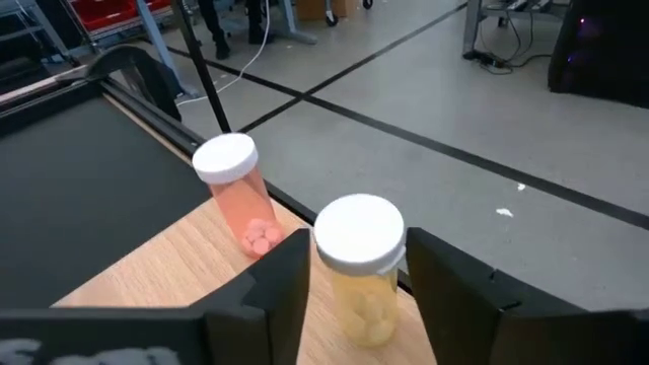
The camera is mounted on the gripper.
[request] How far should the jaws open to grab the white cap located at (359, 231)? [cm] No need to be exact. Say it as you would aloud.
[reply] Three centimetres
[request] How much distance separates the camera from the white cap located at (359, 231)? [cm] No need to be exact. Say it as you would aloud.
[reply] Ten centimetres
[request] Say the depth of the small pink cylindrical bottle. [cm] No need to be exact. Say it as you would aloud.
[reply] Fourteen centimetres
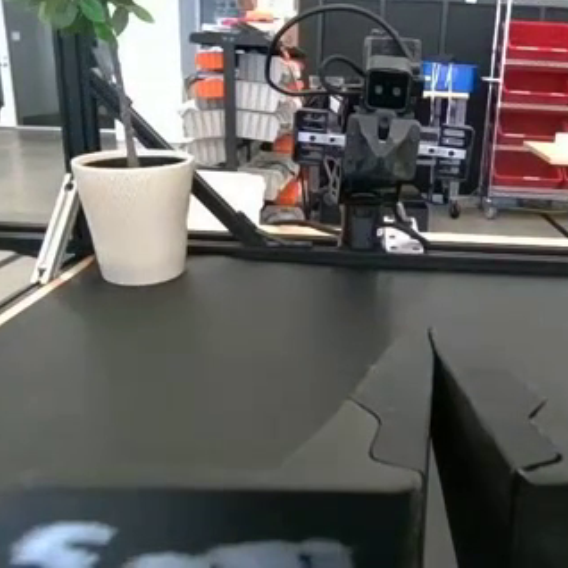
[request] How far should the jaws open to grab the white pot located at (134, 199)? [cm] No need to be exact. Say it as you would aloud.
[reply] Ten centimetres
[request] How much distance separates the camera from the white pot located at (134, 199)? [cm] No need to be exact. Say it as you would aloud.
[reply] Sixty-one centimetres
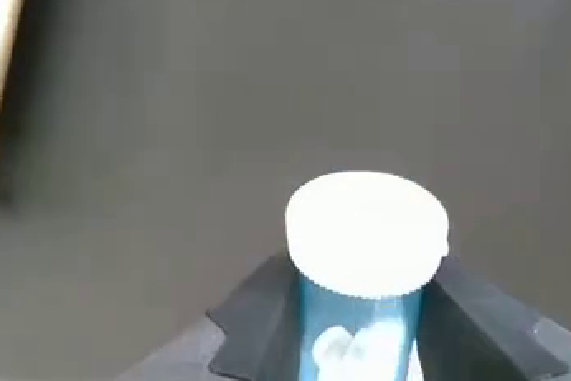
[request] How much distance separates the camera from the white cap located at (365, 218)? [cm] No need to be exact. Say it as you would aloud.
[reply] Nine centimetres
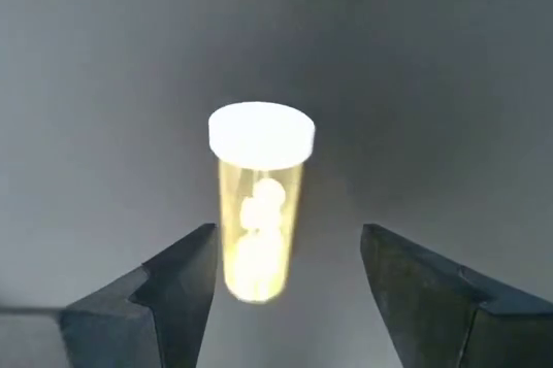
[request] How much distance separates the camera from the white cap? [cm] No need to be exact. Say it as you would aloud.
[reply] Nine centimetres
